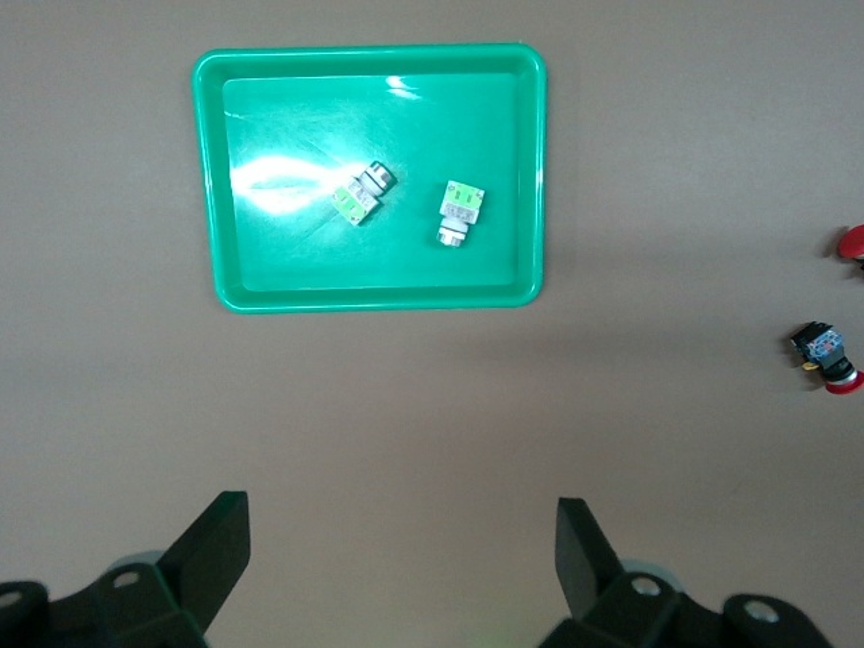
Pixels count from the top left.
Let's figure out how wide the green tray is.
0.334 m

Depth to the green tray, please.
I'd estimate 0.523 m.

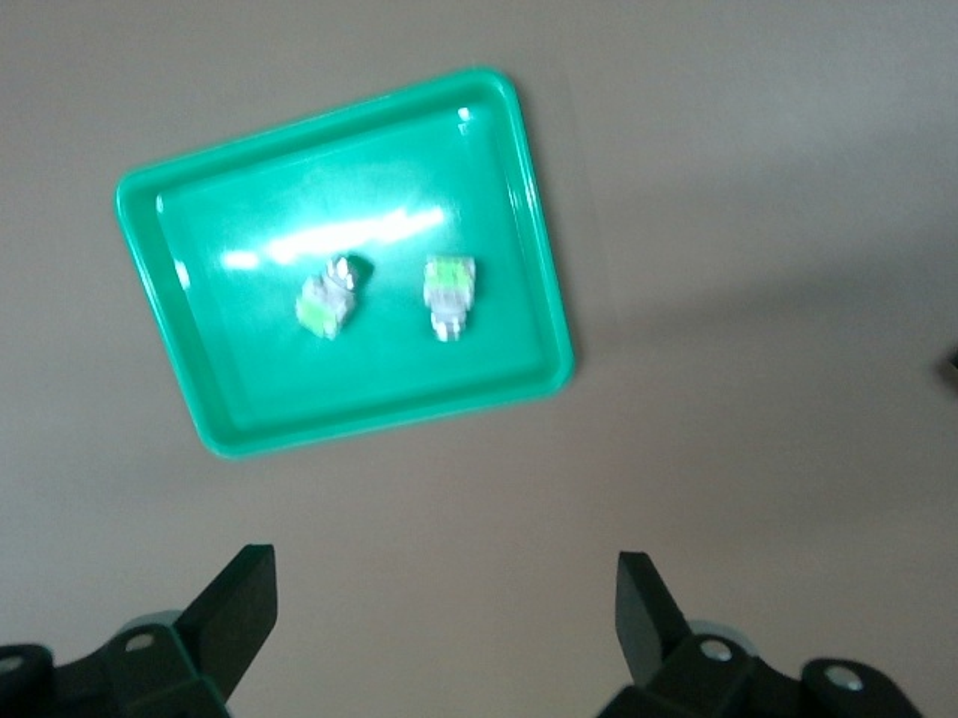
Depth to the green tray, please.
I'd estimate 0.462 m.

